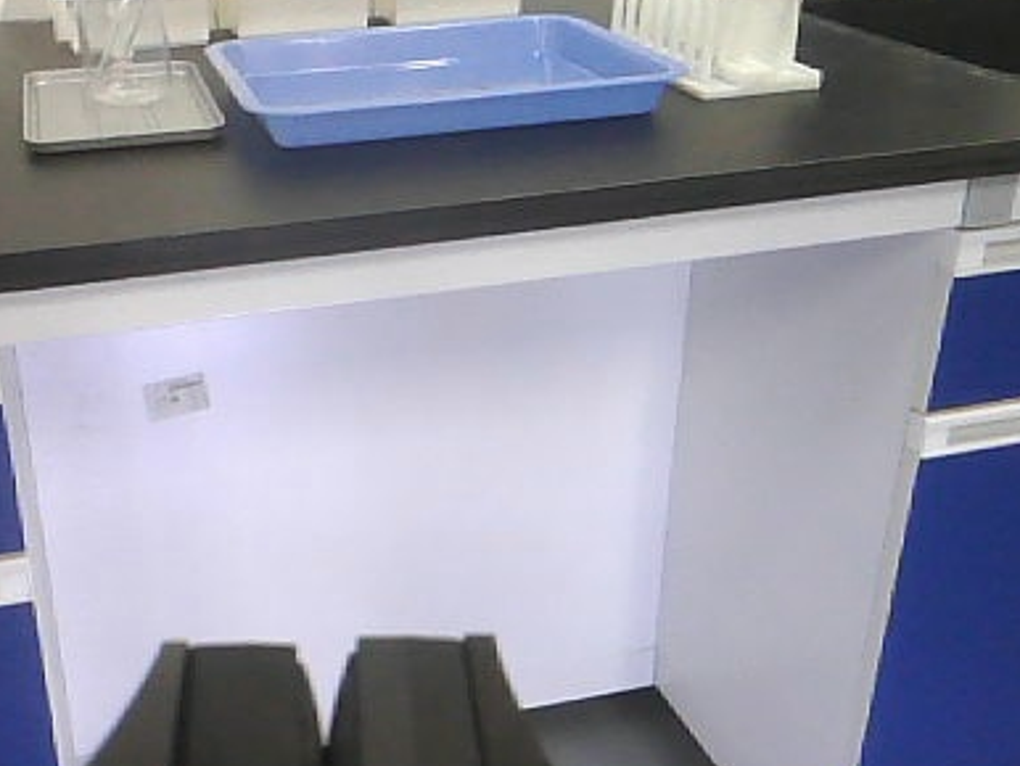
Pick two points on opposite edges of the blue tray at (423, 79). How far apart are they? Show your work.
Physical size ~ 32.8 cm
Opposite edges: (234, 95), (671, 59)
Apparent size = sqrt((671 - 234)**2 + (95 - 59)**2) = 438 px
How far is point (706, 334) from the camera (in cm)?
127.7
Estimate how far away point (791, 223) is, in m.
0.87
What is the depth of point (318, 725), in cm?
11.1
